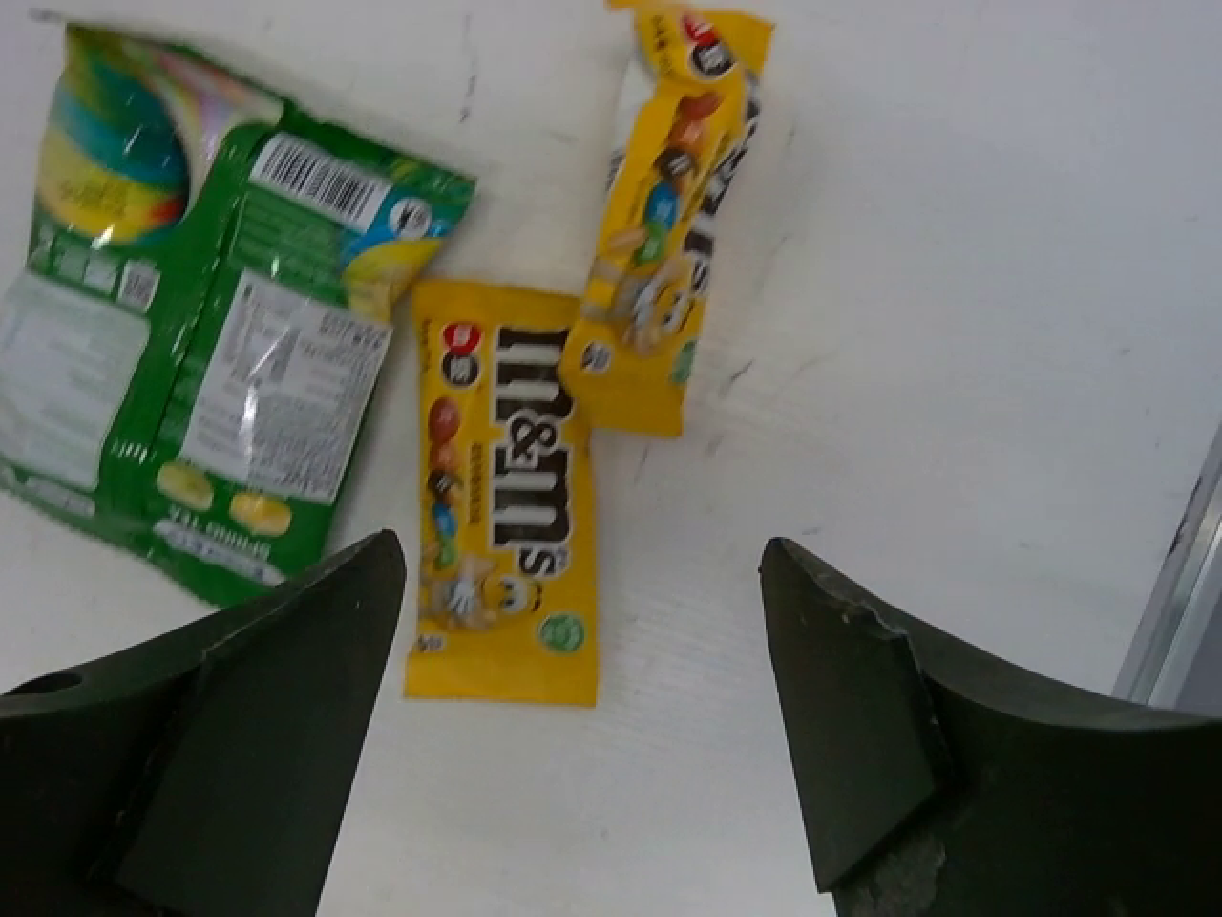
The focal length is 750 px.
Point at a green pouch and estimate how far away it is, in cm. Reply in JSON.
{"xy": [226, 243], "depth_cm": 22.1}
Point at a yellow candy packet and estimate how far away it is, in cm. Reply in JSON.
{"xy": [506, 631], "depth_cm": 25.3}
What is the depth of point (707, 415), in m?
0.256
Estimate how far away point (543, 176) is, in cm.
24.5
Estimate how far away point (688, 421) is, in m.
0.256
